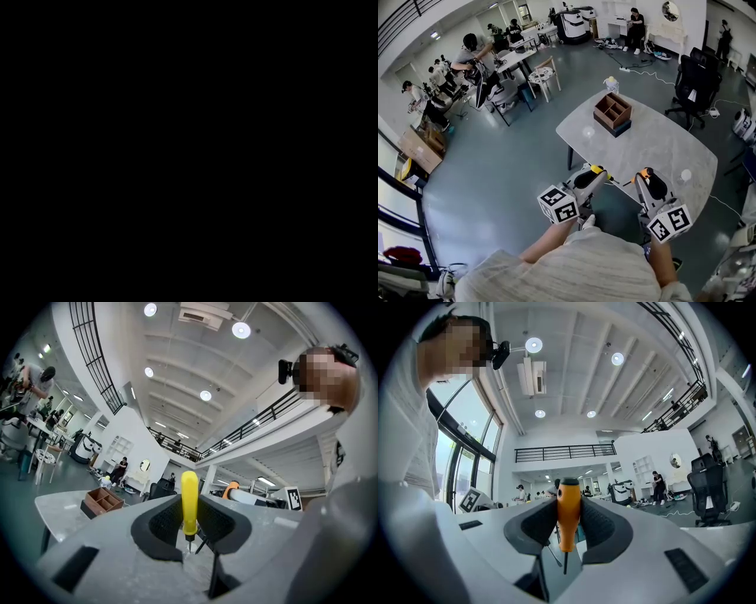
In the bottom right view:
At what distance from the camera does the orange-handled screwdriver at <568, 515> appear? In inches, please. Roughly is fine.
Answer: 4 inches
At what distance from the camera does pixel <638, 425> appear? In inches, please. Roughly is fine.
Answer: 280 inches
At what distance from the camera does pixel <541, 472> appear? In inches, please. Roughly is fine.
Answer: 202 inches
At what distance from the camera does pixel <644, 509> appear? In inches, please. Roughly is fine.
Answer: 85 inches
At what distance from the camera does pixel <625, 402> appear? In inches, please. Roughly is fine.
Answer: 207 inches
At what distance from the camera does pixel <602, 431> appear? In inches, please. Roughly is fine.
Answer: 257 inches
